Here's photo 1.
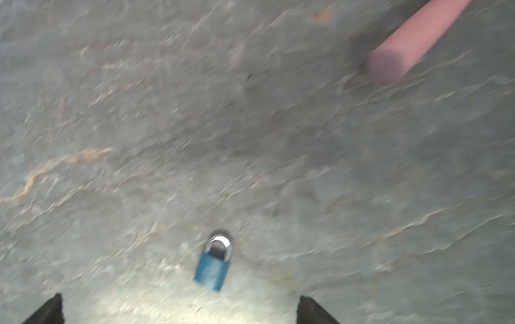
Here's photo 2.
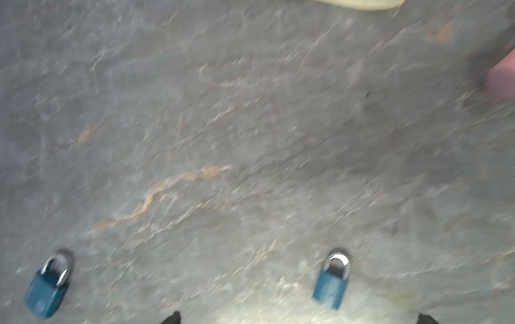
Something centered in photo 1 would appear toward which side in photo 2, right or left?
right

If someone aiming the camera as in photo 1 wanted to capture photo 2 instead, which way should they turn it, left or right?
left

